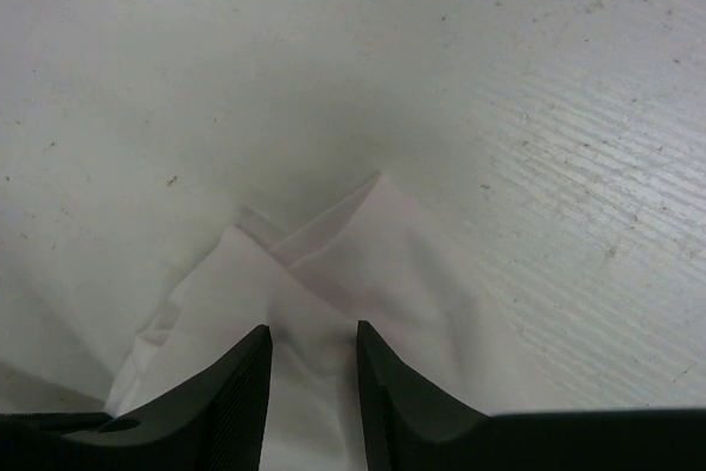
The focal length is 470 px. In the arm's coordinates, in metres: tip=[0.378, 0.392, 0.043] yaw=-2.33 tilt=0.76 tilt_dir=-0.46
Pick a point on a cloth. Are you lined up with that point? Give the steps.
Cloth: pixel (371, 260)
Where the gripper would land if lowered vertically: (325, 321)
Gap right in the picture ≈ 0.016 m
Gap up in the picture ≈ 0.022 m
Picture right, in the arm's axes = (cos(yaw), sin(yaw)) = (cos(-2.33), sin(-2.33)) = (-0.688, -0.725)
Picture up, in the arm's axes = (-sin(yaw), cos(yaw)) = (0.725, -0.688)
Move = gap right × picture right + gap up × picture up = 0.016 × (-0.688, -0.725) + 0.022 × (0.725, -0.688) = (0.005, -0.027) m
Goal = tip + move = (0.378, 0.392) + (0.005, -0.027) = (0.383, 0.365) m
Length of the move = √(0.005² + (-0.027)²) = 0.027 m
Lined up (within 0.02 m)? 0.027 ≥ 0.02, so no
